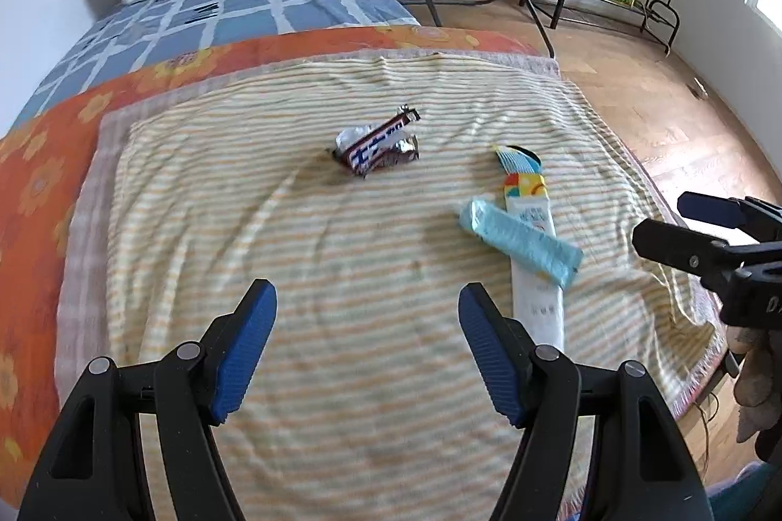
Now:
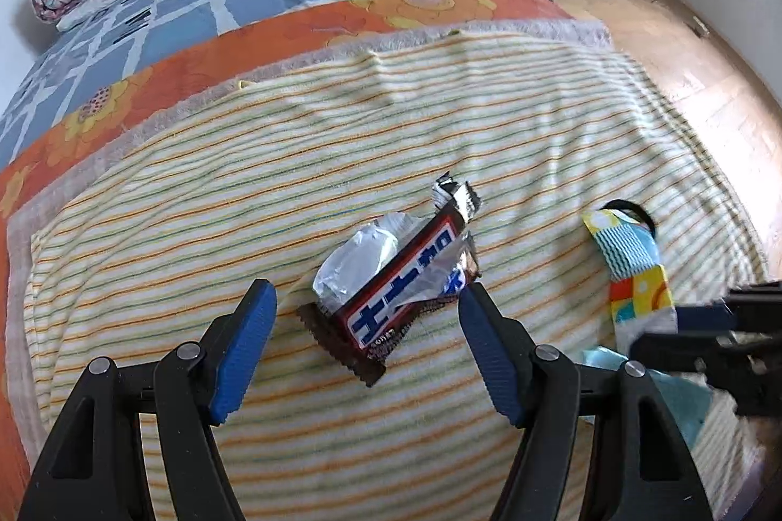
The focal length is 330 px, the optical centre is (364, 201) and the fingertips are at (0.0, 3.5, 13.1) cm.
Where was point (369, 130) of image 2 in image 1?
[373, 94]
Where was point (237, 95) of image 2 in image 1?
[301, 66]
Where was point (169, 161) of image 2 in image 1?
[255, 93]
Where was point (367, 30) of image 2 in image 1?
[382, 47]
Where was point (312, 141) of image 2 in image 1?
[341, 95]
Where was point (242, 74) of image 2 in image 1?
[303, 58]
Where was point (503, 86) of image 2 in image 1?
[458, 85]
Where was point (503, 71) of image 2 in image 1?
[462, 78]
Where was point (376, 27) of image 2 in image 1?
[388, 46]
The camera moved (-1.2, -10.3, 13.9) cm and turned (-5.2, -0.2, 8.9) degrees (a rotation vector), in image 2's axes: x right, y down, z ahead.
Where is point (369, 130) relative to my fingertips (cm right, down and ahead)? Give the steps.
Match in image 1: (373, 94)
Lens distortion: too large to triangulate
Depth ≈ 19.1 cm
Right of the camera = (x - centre x) · depth / focal length = (369 - 364) · 19.1 / 330 = 0.3 cm
Down from the camera = (y - centre y) · depth / focal length = (130 - 201) · 19.1 / 330 = -4.1 cm
From the fingertips = (right, down, depth) - fingertips = (0.3, -4.1, 19.1) - (0.0, 3.5, 13.1) = (0.3, -7.6, 6.0) cm
If I closed now, would that point be between the fingertips? no
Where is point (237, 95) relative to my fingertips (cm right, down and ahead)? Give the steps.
Match in image 1: (301, 66)
Lens distortion: too large to triangulate
Depth ≈ 20.1 cm
Right of the camera ≈ -8.5 cm
Down from the camera ≈ -7.1 cm
From the fingertips = (right, down, depth) - fingertips = (-8.5, -7.1, 20.1) - (0.0, 3.5, 13.1) = (-8.5, -10.6, 7.0) cm
If I closed now, would that point be between the fingertips? no
